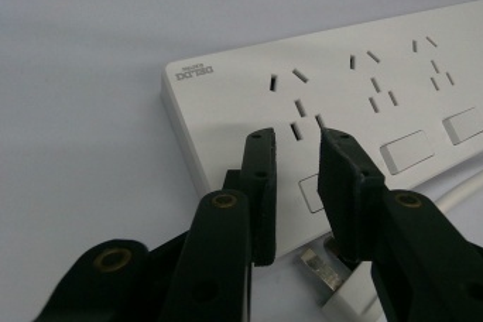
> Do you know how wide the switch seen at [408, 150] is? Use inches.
0.5 inches or so.
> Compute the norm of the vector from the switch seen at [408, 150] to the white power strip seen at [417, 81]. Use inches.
My estimate is 1.6 inches.
